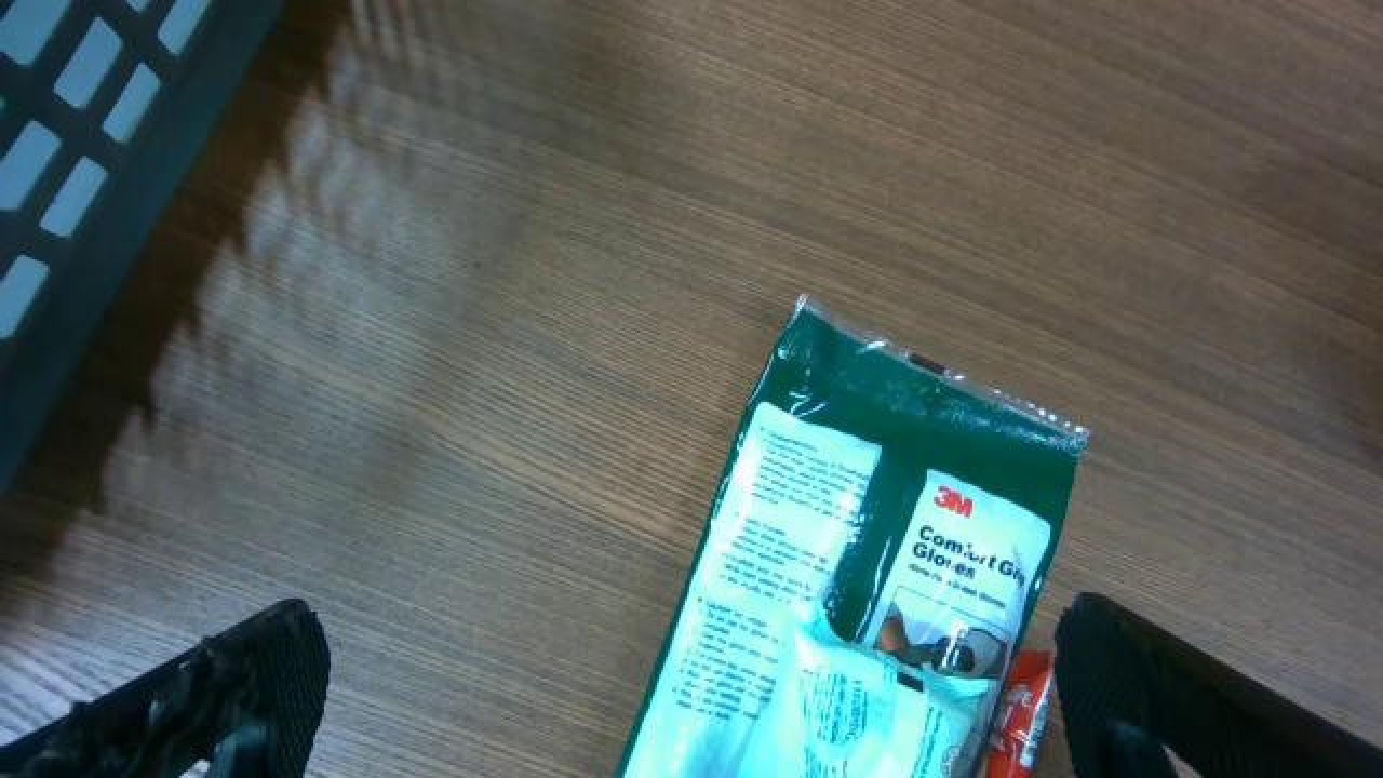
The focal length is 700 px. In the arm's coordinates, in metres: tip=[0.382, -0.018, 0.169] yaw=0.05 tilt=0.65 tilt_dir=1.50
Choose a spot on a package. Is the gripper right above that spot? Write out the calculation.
Package: pixel (891, 506)
Spot straight below the gripper: (648, 566)
Error right in the picture ≈ 0.091 m
Error up in the picture ≈ 0.023 m
Picture right, in the arm's axes = (cos(yaw), sin(yaw)) = (cos(0.05), sin(0.05)) = (0.999, 0.050)
Picture up, in the arm's axes = (-sin(yaw), cos(yaw)) = (-0.050, 0.999)
Move = error right × picture right + error up × picture up = 0.091 × (0.999, 0.050) + 0.023 × (-0.050, 0.999) = (0.090, 0.028) m
New position = tip + move = (0.382, -0.018) + (0.090, 0.028) = (0.472, 0.010) m
Distance to move = √(0.090² + 0.028²) = 0.094 m
Lined up (within 0.02 m)? 0.094 ≥ 0.02, so no
